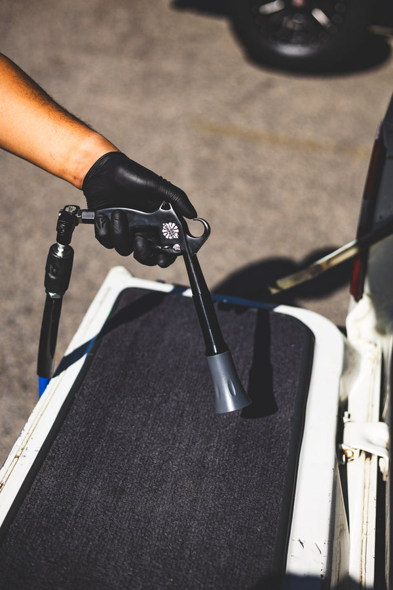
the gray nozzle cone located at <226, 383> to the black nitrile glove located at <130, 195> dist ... 26cm.
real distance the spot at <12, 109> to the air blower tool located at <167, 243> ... 27cm.
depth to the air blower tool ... 90cm.
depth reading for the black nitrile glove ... 93cm.
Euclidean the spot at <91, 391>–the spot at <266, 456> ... 26cm.
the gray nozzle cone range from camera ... 85cm.
